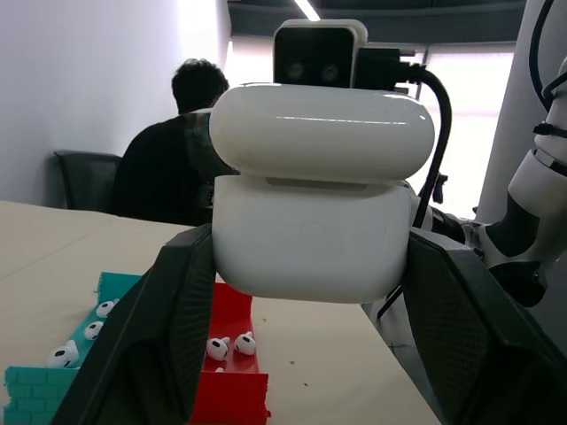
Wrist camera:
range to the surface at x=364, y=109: 76 millimetres.
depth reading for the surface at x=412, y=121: 76 millimetres.
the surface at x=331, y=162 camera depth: 78 millimetres.
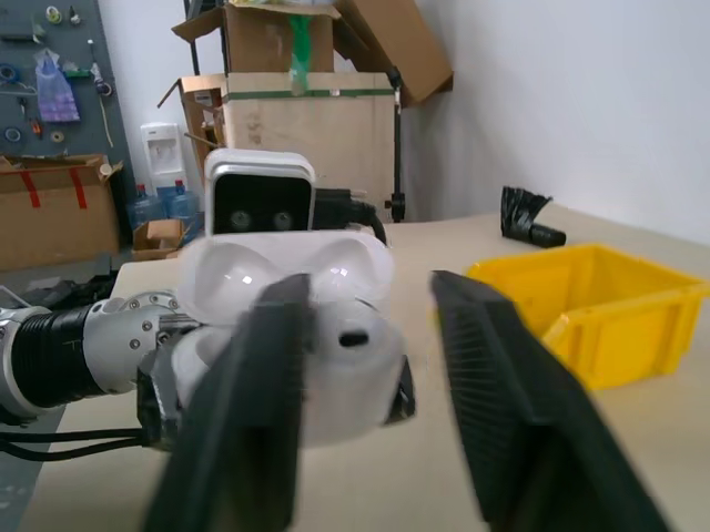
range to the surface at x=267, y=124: 1145 millimetres.
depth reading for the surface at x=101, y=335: 258 millimetres.
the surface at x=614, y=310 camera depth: 323 millimetres.
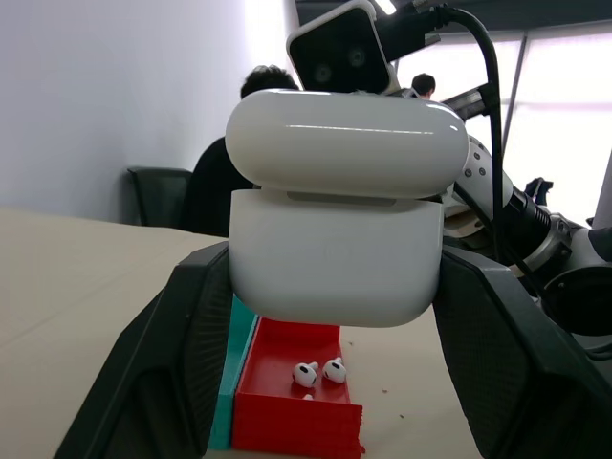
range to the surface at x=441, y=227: 88 millimetres.
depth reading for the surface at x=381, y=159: 76 millimetres.
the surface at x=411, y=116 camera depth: 77 millimetres.
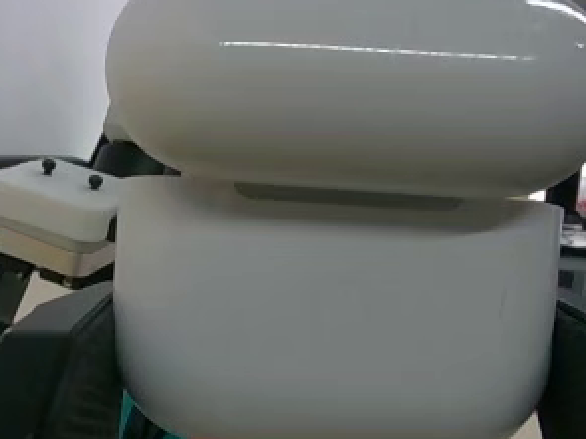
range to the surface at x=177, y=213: 86 millimetres.
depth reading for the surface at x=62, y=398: 70 millimetres.
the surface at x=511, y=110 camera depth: 76 millimetres.
